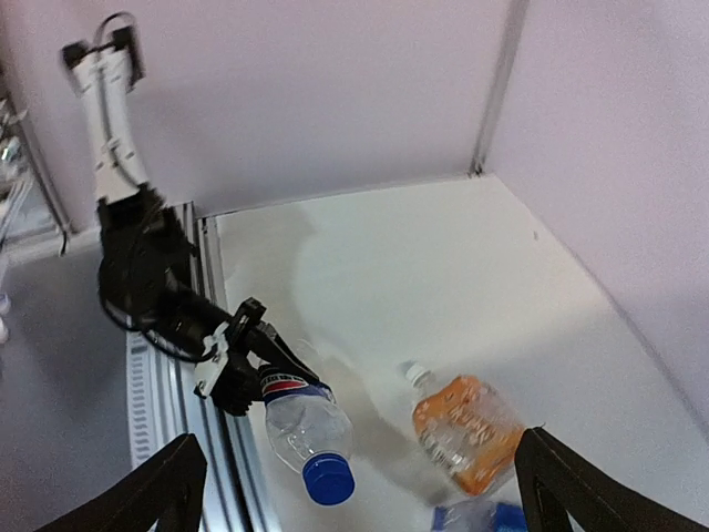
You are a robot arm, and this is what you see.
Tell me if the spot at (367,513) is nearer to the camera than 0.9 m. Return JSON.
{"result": true}
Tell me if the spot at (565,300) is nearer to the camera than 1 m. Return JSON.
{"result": true}
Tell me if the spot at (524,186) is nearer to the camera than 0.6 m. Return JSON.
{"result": false}
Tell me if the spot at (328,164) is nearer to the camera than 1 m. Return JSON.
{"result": true}
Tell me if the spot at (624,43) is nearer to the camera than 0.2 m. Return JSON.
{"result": false}
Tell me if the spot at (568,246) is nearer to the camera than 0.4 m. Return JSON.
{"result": false}
